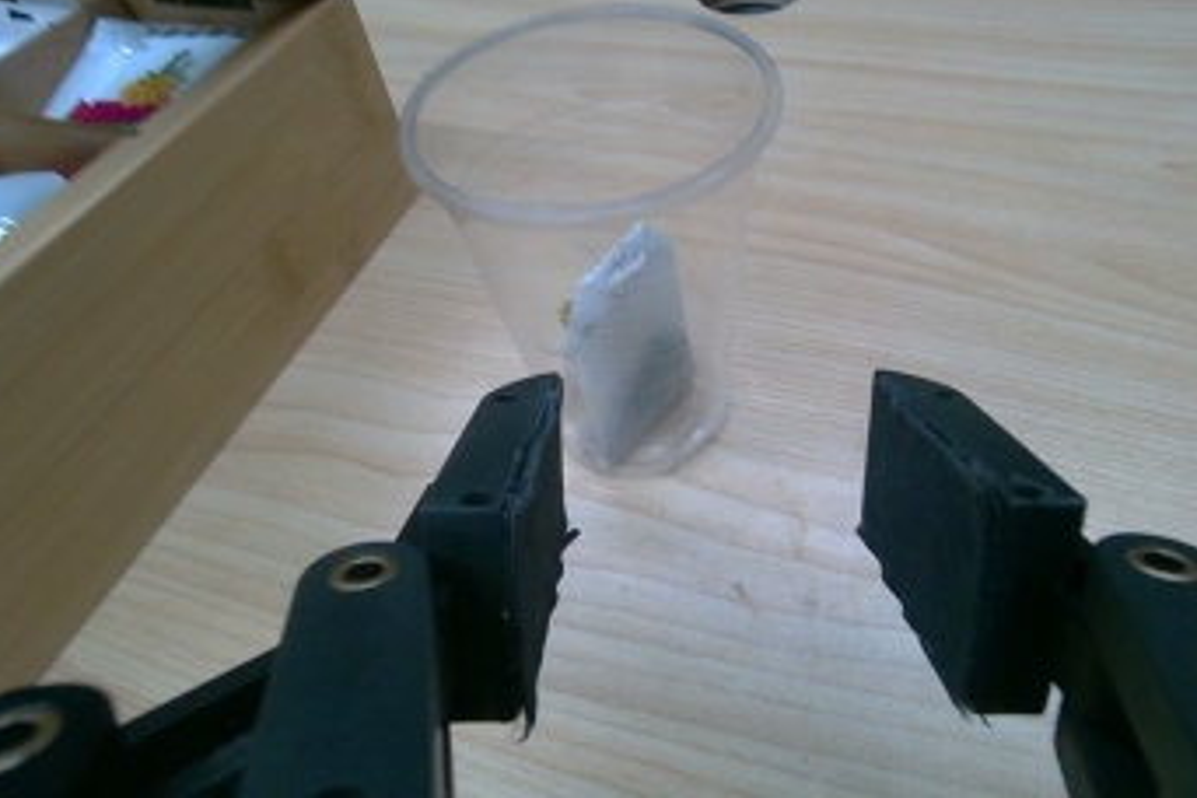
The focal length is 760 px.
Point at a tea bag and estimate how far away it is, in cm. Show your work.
Position in the image: (631, 362)
Edges: (564, 356), (688, 334)
Size in pixels = √((688 − 564)² + (356 − 334)²) = 126 px
Actual size ≈ 2.6 cm
Distance from the camera = focal length × actual size / size in pixels = 760 × 2.6 / 126 = 15.7 cm
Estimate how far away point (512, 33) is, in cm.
15.6
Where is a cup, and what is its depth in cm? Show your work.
Position in the image: (589, 124)
Edges: (534, 19), (730, 359)
Size in pixels = √((730 − 534)² + (359 − 19)²) = 392 px
Actual size ≈ 8.4 cm
Distance from the camera = focal length × actual size / size in pixels = 760 × 8.4 / 392 = 16.3 cm
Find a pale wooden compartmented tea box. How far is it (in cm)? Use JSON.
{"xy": [106, 341], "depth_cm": 17.5}
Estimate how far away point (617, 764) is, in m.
0.157
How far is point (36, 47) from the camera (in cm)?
22.1
